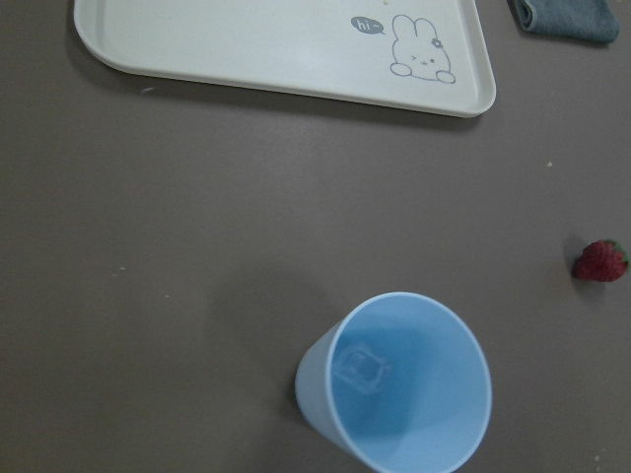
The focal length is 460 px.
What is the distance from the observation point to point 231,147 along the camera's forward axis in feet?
0.956

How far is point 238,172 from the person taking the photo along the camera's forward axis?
0.943 feet

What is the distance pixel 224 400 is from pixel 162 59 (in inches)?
8.35

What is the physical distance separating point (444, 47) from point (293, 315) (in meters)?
0.263

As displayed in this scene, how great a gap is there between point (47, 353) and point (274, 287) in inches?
4.73

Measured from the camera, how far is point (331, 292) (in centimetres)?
28.3

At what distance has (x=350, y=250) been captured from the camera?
29.6cm

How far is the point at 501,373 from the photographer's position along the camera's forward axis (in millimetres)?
304

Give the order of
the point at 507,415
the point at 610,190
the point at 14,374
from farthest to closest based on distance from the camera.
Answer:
the point at 610,190, the point at 507,415, the point at 14,374

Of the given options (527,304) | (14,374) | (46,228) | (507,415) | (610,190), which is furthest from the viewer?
(610,190)

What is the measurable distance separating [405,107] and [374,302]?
7.64 inches

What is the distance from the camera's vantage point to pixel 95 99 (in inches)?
10.70

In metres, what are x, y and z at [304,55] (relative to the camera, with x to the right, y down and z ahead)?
(-0.009, -0.133, 0.331)

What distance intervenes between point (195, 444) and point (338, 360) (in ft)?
0.290

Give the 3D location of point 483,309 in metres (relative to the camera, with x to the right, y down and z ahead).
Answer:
(0.115, 0.049, 0.316)

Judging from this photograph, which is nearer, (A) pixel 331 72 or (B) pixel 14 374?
(B) pixel 14 374

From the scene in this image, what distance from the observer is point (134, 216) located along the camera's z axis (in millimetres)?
258

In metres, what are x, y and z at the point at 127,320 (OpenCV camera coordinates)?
(-0.099, 0.043, 0.240)

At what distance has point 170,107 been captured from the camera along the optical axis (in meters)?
0.286

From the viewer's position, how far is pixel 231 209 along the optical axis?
0.278 meters

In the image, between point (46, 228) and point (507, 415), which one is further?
point (507, 415)

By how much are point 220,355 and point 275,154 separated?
13.2cm

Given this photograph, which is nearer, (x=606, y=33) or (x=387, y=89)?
(x=387, y=89)
